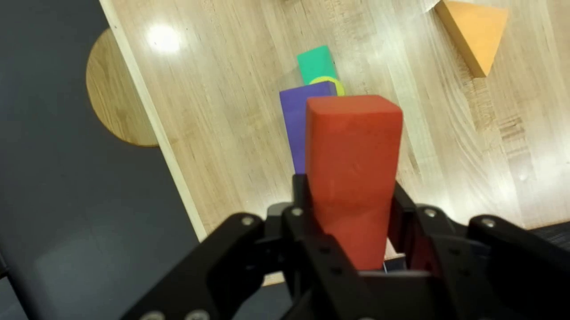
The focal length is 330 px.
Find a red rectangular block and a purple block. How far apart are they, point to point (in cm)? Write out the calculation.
Red rectangular block: pixel (352, 151), depth ≈ 13.1 cm
Purple block: pixel (291, 119), depth ≈ 24.0 cm
Difference in the image plane ≈ 3.4 cm
Depth difference = 24.0 - 13.1 = 10.9 cm
Straight-line distance = sqrt(difference in the image plane^2 + depth difference^2) = sqrt(3.4^2 + 10.9^2) = 11.4 cm
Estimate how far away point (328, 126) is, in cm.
12.7
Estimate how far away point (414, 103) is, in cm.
43.4
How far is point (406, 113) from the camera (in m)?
0.438
